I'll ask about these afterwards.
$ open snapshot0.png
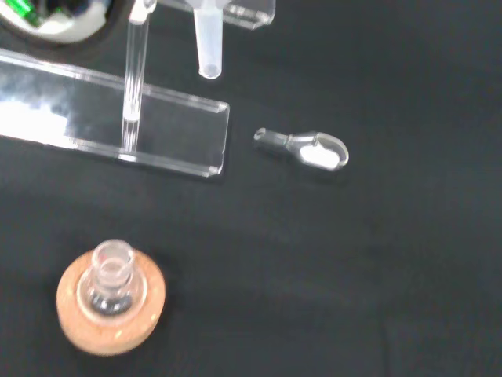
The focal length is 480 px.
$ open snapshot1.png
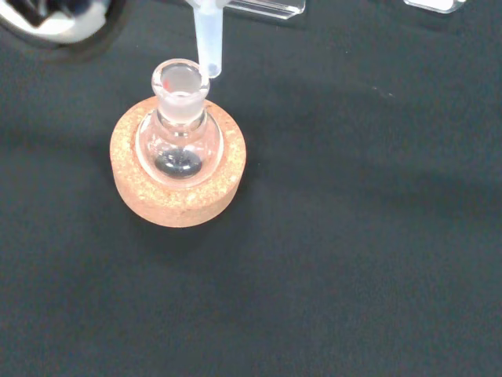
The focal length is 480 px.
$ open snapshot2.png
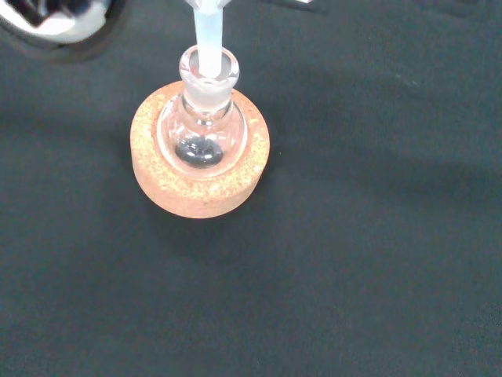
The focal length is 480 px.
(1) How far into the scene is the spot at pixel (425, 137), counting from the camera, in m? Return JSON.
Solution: {"estimate_m": 0.336}
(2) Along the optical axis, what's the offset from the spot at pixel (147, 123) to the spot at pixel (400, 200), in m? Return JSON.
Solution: {"estimate_m": 0.046}
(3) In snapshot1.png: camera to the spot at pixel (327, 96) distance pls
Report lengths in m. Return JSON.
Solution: {"estimate_m": 0.354}
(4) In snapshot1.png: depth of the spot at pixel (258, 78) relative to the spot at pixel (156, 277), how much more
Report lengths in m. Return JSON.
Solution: {"estimate_m": 0.074}
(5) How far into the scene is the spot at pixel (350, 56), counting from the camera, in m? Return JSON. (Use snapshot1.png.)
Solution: {"estimate_m": 0.374}
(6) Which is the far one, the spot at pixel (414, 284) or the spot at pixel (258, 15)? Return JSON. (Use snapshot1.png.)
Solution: {"estimate": "spot at pixel (258, 15)"}
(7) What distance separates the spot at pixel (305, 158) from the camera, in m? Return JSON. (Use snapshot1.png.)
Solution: {"estimate_m": 0.327}
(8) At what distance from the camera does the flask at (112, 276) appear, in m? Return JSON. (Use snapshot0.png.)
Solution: {"estimate_m": 0.319}
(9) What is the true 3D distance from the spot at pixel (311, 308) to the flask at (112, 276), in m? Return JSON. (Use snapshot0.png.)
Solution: {"estimate_m": 0.194}
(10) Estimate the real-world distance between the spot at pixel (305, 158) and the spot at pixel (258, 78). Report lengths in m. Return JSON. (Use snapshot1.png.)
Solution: {"estimate_m": 0.071}
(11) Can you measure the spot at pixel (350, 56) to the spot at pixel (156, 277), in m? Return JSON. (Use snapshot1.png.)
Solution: {"estimate_m": 0.225}
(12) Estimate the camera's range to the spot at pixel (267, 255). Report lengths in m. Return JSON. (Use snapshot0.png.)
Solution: {"estimate_m": 0.452}
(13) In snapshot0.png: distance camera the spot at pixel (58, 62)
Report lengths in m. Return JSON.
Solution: {"estimate_m": 0.510}
